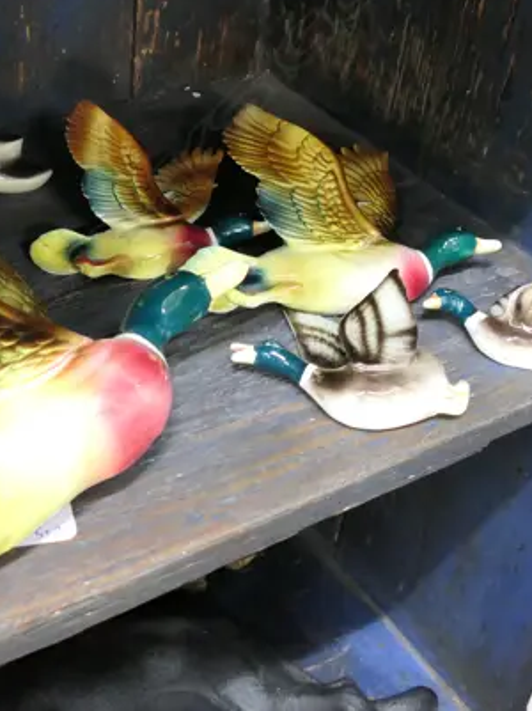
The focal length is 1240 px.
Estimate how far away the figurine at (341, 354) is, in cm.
59.7
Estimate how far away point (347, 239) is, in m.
0.609
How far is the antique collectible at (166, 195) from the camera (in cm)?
66.8
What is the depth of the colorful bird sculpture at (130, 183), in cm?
66.8
